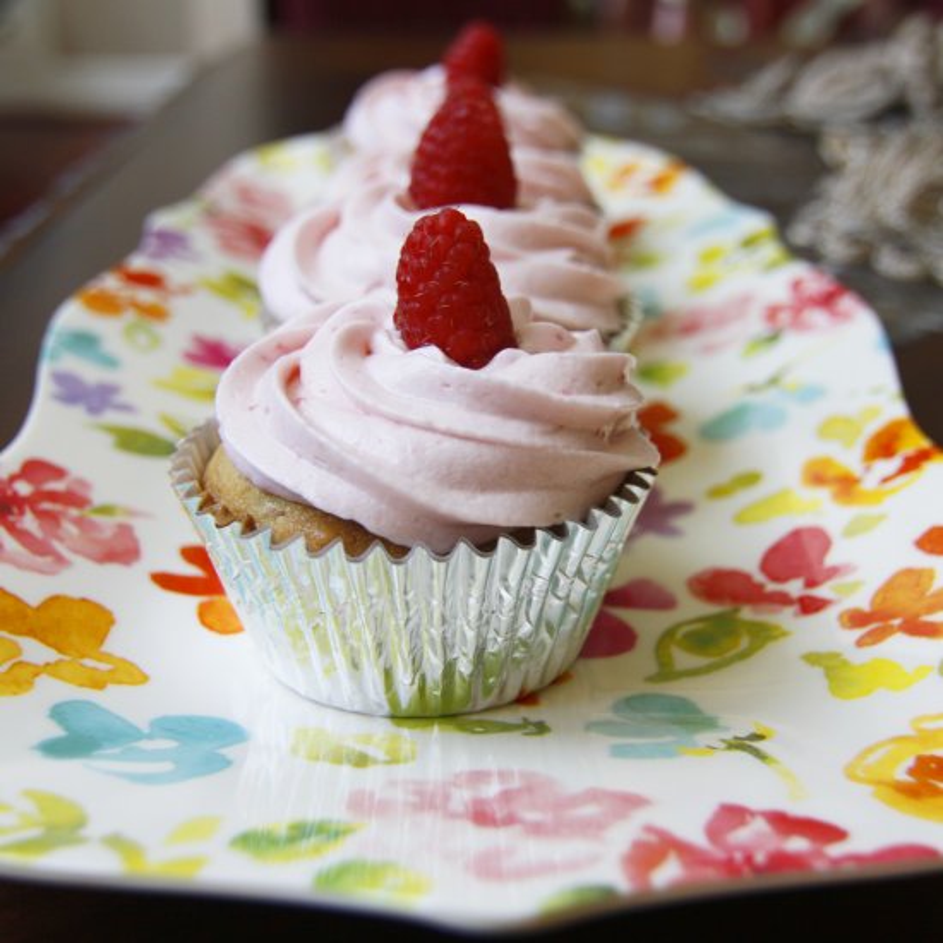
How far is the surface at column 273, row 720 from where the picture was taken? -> About 11.7 inches.
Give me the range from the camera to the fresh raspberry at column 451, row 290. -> About 11.7 inches.
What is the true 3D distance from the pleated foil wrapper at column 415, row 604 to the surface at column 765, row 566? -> About 2.9 inches.
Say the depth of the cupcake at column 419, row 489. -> About 11.3 inches.
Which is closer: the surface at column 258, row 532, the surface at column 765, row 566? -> The surface at column 258, row 532.
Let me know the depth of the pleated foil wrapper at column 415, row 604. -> About 11.5 inches.
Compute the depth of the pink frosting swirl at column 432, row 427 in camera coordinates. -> About 11.4 inches.
